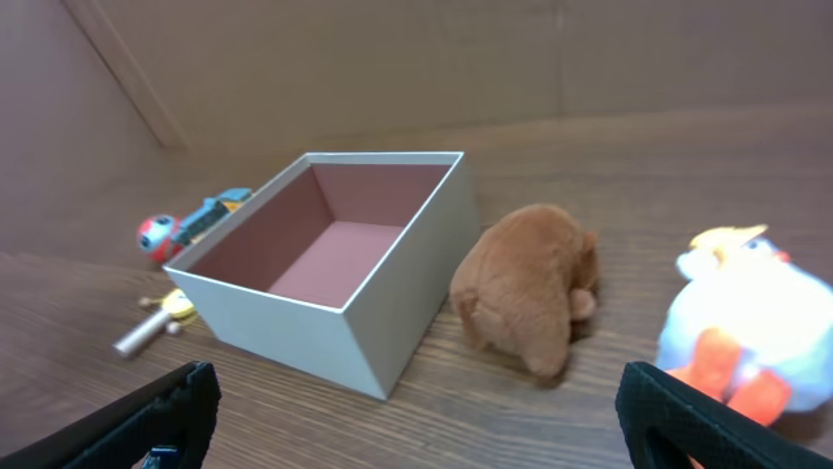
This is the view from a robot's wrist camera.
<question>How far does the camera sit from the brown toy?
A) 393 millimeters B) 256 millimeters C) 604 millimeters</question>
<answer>B</answer>
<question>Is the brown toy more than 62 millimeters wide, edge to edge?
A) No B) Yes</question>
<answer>B</answer>
